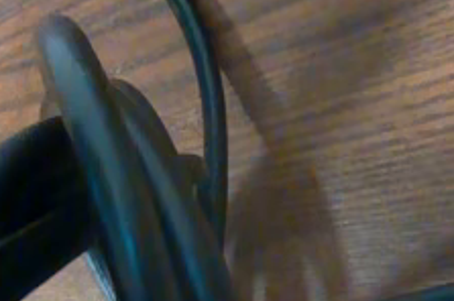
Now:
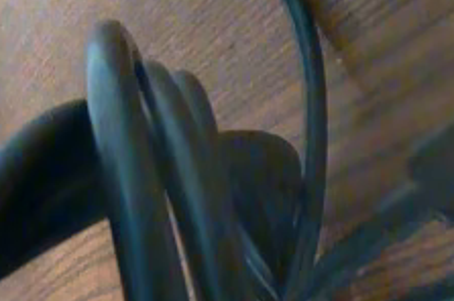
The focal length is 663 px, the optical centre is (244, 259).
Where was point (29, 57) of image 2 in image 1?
out of view
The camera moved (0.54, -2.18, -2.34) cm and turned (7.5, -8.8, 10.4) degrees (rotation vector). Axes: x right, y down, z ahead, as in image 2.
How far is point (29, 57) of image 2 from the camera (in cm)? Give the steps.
Same point in image 1: out of view, so can't triangulate
Estimated depth ~ 26.6 cm
